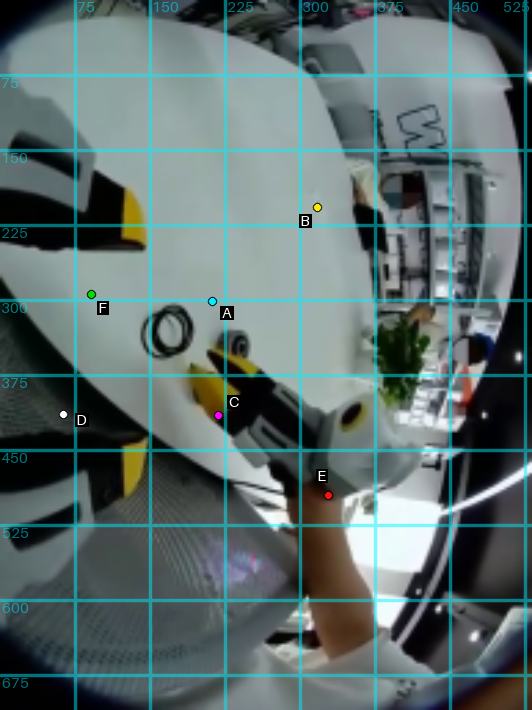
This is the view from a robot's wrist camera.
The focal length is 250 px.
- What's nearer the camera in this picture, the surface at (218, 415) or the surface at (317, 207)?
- The surface at (218, 415)
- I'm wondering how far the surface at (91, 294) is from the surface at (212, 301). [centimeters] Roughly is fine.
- 14 centimetres
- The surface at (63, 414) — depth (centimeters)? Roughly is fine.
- 14 centimetres
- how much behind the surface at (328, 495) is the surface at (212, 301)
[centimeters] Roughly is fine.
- 8 centimetres
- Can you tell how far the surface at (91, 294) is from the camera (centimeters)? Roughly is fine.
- 16 centimetres
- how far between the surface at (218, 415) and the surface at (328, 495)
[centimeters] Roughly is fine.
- 12 centimetres
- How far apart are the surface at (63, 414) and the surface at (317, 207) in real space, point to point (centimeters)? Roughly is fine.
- 63 centimetres
